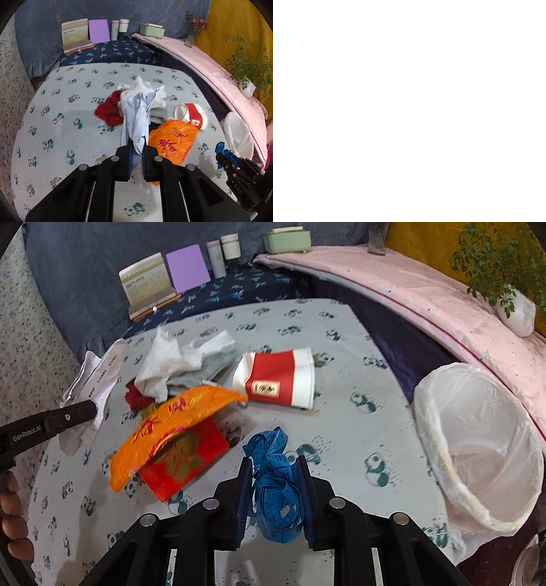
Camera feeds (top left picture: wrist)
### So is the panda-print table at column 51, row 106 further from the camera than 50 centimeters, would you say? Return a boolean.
False

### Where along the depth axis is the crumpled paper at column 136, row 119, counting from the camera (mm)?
~107 millimeters

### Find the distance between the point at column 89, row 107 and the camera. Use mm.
~254 millimeters

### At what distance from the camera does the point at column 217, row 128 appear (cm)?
~27.4 centimeters

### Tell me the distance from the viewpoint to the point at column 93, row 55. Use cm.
~51.4 centimeters

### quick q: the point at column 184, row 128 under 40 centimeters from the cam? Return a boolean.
True

